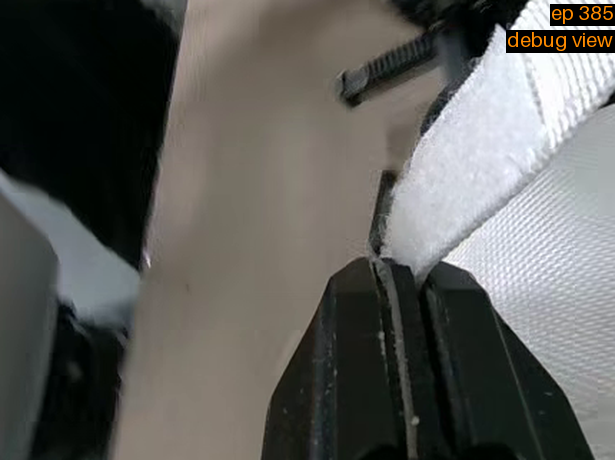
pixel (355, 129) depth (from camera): 8.0 inches
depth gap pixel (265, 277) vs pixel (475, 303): 5.0 inches
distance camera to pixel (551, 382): 2.5 inches
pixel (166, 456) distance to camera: 7.3 inches
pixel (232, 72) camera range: 10.2 inches
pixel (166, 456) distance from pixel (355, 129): 5.0 inches
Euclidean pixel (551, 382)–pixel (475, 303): 0.5 inches
